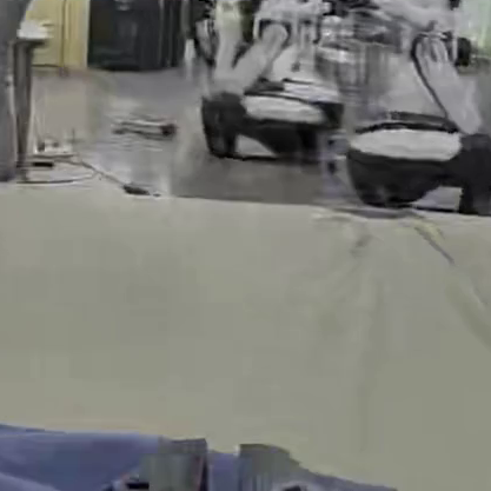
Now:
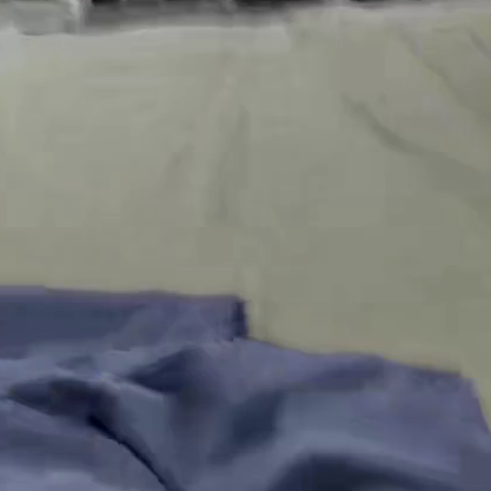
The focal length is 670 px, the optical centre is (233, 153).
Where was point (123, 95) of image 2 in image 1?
[272, 278]
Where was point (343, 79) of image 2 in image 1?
[470, 294]
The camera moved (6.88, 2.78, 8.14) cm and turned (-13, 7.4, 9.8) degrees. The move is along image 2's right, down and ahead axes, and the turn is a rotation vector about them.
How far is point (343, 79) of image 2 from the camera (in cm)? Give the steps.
In image 1: (470, 294)
Lens distortion: too large to triangulate
Depth by eye: about 69.3 cm
